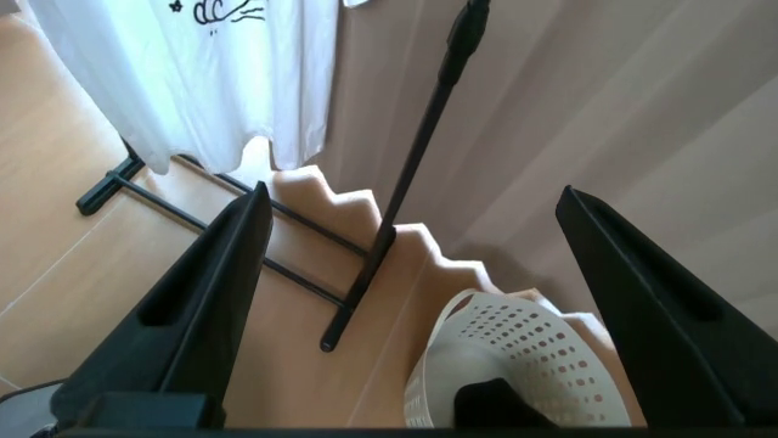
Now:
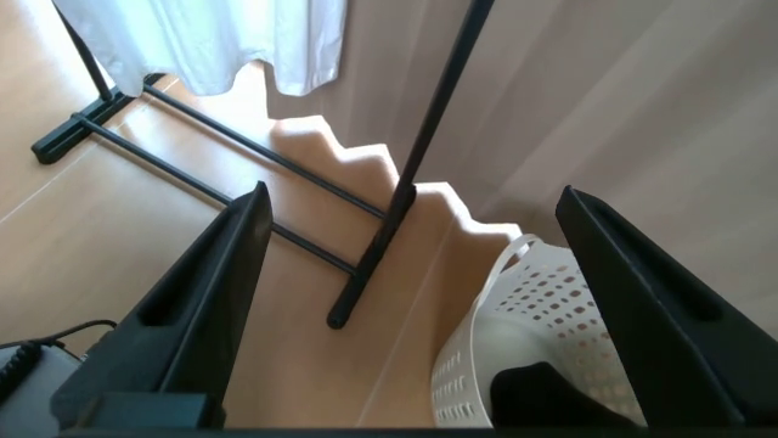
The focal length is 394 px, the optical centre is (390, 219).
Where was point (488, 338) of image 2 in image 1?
[451, 359]
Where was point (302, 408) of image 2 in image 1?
[297, 418]
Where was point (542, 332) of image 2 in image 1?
[498, 354]
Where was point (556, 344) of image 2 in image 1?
[509, 364]
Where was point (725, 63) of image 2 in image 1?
[615, 160]
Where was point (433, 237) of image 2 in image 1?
[409, 272]
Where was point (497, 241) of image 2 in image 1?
[465, 275]
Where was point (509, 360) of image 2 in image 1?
[470, 377]
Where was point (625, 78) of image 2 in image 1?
[548, 163]
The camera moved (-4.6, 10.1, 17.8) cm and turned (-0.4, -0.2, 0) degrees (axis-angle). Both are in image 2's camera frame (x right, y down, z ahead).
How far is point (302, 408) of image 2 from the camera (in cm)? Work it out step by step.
Match in image 1: (297, 418)
Lens distortion: small
Without the rotation = (297, 418) rotated by (0.4, 0.2, 0) degrees = (299, 414)
Shift in y = 414 − 408 = 6 px, too small to triangulate
Estimated depth ≈ 70.2 cm
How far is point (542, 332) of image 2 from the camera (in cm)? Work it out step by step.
Match in image 1: (498, 354)
Lens distortion: small
Without the rotation = (498, 354) rotated by (0.4, 0.2, 0) degrees = (499, 351)
Shift in x = 499 − 542 = -43 px
Pixels from centre = 499 − 390 = 109 px
Depth = (focal length × move right − pixels from centre × move ahead) / shift = (394 × (-4.6) − 109 × 17.8) / (-43) = (-1812.4 − 1940.2) / (-43) = -3752.6 / (-43) = 87.3 cm
